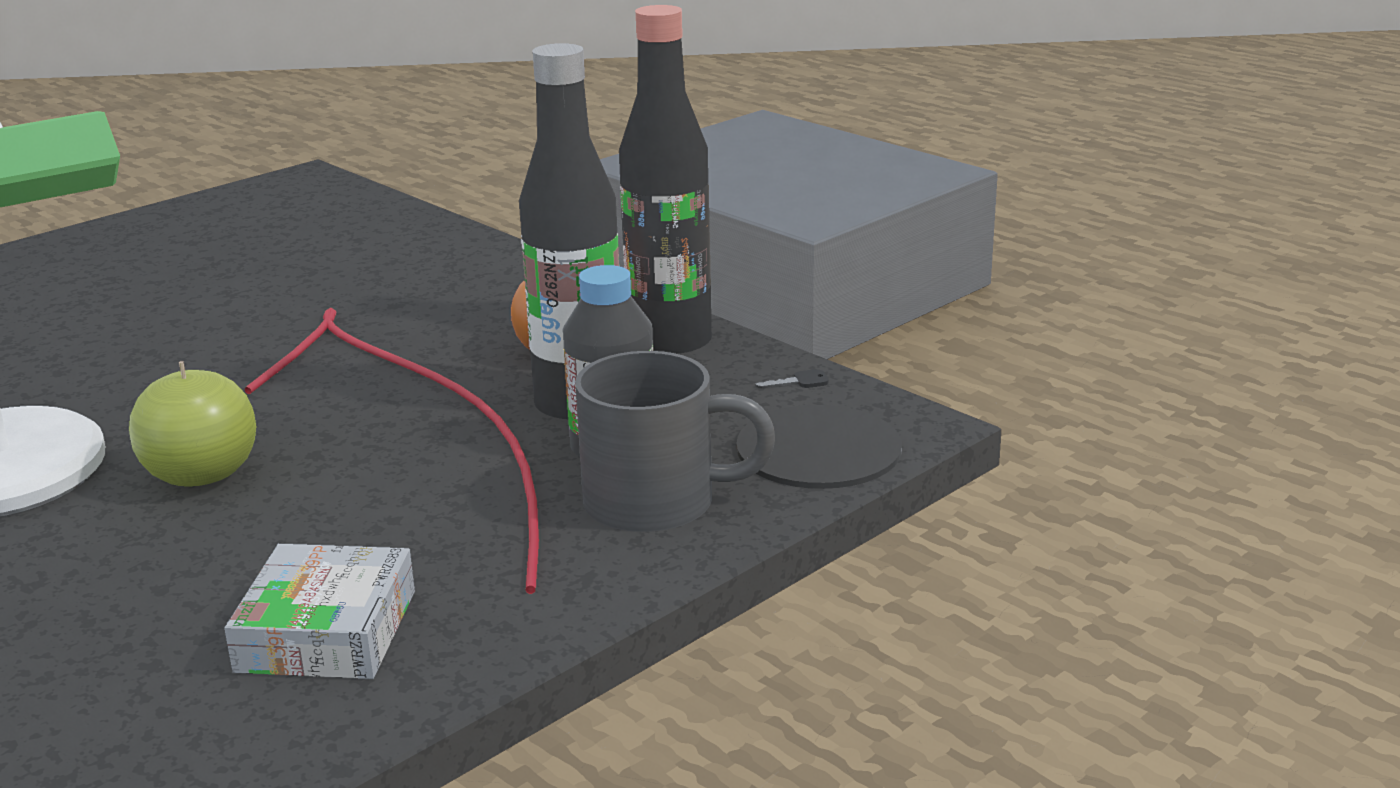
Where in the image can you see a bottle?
[561, 216]

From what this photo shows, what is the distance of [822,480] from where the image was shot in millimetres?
936

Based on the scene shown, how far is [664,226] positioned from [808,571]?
28.0 cm

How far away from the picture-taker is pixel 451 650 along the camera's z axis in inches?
31.45

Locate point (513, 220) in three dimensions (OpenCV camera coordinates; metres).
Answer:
(-0.371, -0.345, 3.179)

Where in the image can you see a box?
(321, 611)

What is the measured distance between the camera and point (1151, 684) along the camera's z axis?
5.857 ft

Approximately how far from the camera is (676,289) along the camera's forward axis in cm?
108.6

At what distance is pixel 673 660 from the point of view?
6.057 feet

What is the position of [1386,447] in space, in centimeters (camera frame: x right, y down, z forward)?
(97.2, 7.6, 226.2)

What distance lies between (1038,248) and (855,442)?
2094 millimetres

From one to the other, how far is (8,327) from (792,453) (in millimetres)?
608

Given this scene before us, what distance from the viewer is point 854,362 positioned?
8.378 ft

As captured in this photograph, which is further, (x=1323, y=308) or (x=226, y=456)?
(x=1323, y=308)

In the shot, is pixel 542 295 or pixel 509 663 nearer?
pixel 509 663

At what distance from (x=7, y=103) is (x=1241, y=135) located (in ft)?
9.83

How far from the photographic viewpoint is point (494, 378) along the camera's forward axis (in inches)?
42.47

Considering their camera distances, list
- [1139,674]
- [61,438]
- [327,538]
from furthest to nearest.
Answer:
[1139,674] → [61,438] → [327,538]

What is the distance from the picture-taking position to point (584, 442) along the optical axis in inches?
35.18
